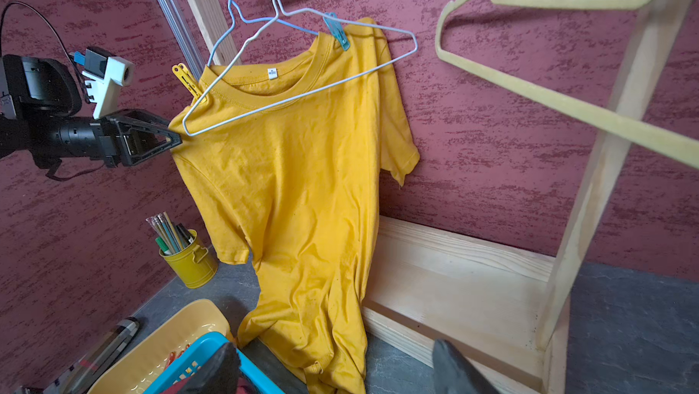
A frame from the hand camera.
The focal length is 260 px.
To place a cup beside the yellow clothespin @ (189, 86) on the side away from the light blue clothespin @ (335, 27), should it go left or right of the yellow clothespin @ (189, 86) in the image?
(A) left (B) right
A

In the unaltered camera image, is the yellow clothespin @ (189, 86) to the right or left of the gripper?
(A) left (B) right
A

